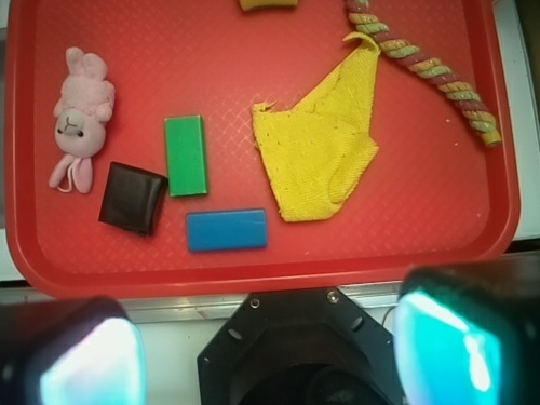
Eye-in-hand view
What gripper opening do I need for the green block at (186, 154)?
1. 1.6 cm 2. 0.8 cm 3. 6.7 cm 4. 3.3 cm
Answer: 4.
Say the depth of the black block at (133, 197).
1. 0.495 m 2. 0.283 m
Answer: 2.
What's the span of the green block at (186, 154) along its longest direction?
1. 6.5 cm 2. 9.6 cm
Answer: 1.
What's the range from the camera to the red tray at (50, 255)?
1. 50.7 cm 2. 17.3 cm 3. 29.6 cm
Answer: 3.
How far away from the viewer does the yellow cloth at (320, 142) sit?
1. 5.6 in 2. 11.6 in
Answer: 2.
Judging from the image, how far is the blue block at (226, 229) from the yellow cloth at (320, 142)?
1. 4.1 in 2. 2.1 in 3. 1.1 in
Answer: 1.
